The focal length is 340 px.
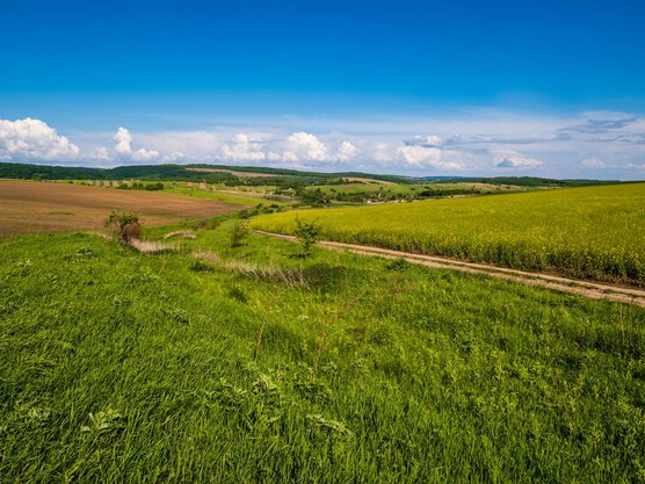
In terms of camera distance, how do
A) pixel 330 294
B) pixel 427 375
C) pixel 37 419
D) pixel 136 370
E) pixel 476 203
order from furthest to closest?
pixel 476 203 > pixel 330 294 > pixel 427 375 > pixel 136 370 > pixel 37 419

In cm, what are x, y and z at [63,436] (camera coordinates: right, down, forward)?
(-212, 160, 278)

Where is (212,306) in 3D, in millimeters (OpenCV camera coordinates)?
(-3132, 1859, 9716)

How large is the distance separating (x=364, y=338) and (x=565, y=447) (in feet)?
14.4

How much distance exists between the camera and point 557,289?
13.1 meters

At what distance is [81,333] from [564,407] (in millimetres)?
7511

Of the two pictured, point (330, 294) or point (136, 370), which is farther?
point (330, 294)

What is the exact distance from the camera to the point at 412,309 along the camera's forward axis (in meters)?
10.6

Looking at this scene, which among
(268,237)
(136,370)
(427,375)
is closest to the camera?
(136,370)

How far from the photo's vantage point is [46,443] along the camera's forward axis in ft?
8.83

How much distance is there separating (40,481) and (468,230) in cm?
2544

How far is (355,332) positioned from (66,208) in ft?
200

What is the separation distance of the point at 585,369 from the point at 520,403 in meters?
2.23

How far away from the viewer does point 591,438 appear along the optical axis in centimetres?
465

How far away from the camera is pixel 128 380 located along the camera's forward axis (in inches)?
151

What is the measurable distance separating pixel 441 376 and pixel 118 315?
19.8ft

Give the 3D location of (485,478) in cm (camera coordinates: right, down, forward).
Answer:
(171, 248, 360)

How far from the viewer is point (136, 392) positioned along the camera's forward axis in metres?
3.62

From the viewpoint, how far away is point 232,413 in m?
3.57

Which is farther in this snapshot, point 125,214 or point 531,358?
point 125,214

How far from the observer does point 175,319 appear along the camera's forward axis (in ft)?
23.0

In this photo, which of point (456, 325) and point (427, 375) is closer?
point (427, 375)

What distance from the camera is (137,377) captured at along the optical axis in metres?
3.89
